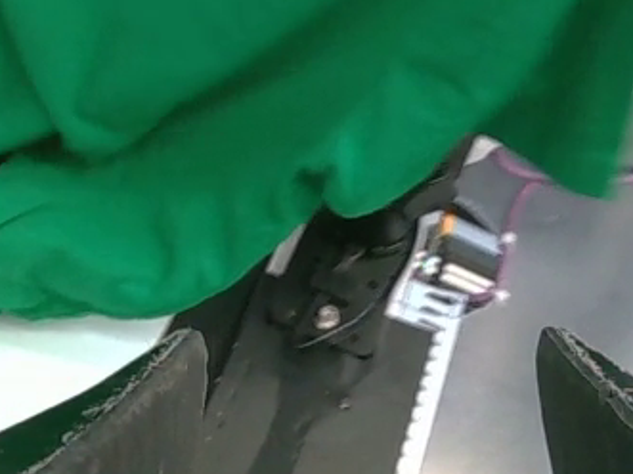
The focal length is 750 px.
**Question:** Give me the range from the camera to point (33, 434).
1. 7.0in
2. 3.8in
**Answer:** 2. 3.8in

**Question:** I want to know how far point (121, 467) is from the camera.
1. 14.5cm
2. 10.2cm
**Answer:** 2. 10.2cm

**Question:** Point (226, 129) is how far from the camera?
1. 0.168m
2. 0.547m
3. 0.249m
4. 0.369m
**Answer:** 4. 0.369m

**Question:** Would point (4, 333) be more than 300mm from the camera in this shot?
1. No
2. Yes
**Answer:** 2. Yes

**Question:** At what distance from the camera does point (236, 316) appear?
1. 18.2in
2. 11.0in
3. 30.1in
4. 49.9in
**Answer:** 1. 18.2in

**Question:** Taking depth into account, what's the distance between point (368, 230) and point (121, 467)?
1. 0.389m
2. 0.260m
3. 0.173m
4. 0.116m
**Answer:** 1. 0.389m

